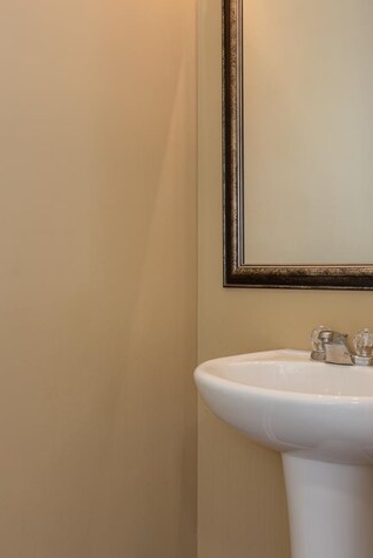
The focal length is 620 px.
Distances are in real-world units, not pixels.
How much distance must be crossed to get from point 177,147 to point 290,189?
0.33 m

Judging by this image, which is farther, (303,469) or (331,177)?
(331,177)

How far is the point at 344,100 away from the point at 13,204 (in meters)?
0.85

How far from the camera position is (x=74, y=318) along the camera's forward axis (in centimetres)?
137

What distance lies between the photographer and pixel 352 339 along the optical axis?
150 centimetres

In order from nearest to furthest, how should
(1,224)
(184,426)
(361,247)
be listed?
(1,224) → (361,247) → (184,426)

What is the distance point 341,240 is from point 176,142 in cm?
52

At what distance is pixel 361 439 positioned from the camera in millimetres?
1115

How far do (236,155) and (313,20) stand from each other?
406mm

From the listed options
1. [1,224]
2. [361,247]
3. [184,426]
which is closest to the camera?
[1,224]

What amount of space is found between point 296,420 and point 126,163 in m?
0.72

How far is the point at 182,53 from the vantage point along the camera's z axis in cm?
168

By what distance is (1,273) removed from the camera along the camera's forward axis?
3.90 ft

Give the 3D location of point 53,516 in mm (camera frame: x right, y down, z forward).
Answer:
(-276, 486, 1351)

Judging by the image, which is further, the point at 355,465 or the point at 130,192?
the point at 130,192

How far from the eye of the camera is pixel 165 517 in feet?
5.56

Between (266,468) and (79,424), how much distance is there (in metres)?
0.55

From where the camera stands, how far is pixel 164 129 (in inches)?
64.1

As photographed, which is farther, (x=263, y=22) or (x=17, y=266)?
(x=263, y=22)

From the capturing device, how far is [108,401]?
1483 millimetres

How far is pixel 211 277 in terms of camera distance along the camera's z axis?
176cm

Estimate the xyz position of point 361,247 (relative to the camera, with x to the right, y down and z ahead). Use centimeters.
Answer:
(42, -8, 149)

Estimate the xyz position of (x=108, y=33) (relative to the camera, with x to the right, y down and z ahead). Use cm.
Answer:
(-19, -58, 142)
